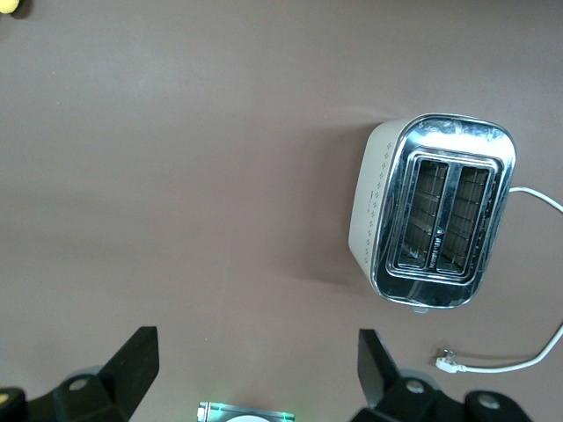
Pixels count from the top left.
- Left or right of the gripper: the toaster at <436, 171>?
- Right.
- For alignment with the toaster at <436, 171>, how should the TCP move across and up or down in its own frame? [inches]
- Right by 8.2 in, up by 3.1 in.
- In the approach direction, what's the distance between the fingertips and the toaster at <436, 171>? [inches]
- 10.9 in.
